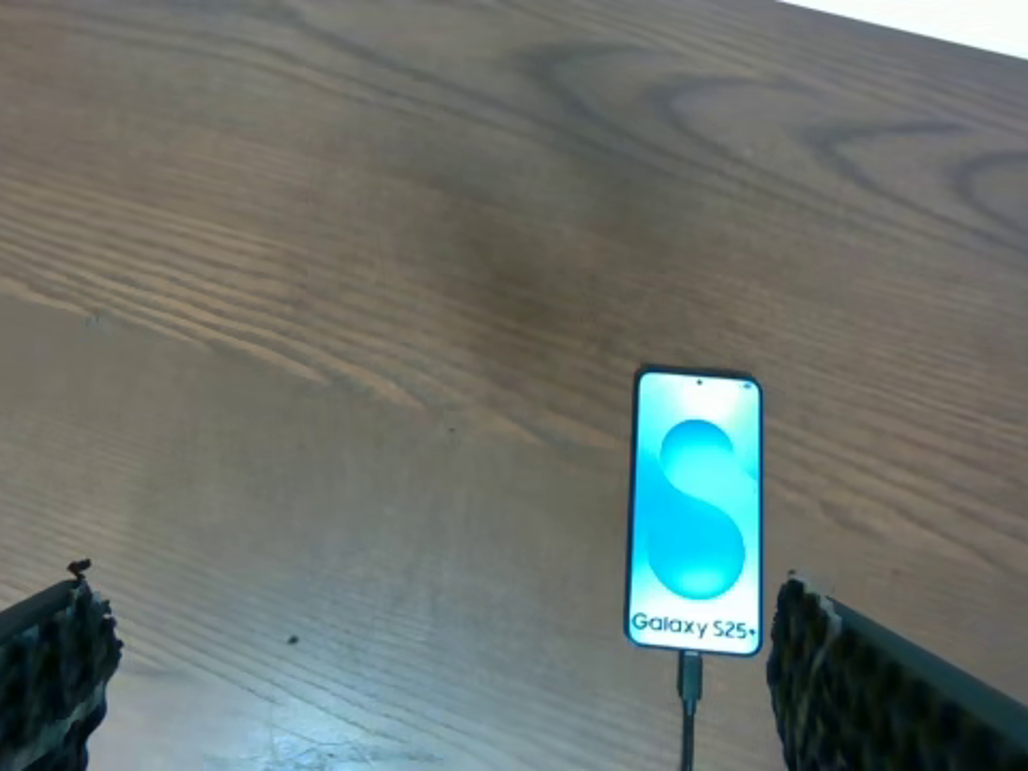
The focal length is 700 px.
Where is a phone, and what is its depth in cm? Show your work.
Pixel: (692, 568)
Opposite edges: (693, 369), (693, 647)
Span in pixels = 647 − 369 = 278 px
Actual span ≈ 15.9 cm
Distance from the camera = focal length × actual span ÷ span in pixels = 700 × 15.9 ÷ 278 = 40.0 cm
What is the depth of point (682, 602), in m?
0.39
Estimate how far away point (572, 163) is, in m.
0.46
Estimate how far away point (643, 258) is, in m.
0.44
